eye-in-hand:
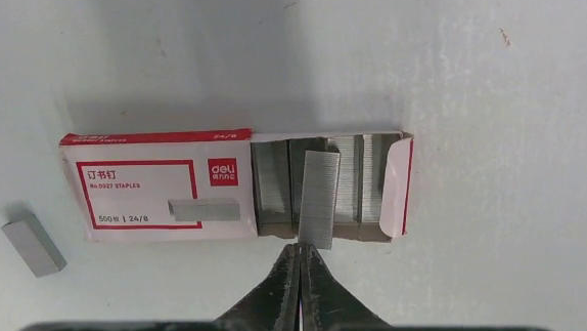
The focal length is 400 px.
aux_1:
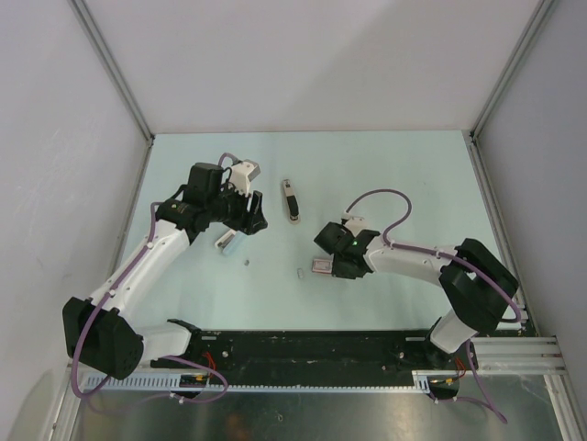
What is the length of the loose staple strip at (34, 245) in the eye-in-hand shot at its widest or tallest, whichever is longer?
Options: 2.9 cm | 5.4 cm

2.9 cm

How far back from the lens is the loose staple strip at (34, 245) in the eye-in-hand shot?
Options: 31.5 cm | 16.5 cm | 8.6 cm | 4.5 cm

16.5 cm

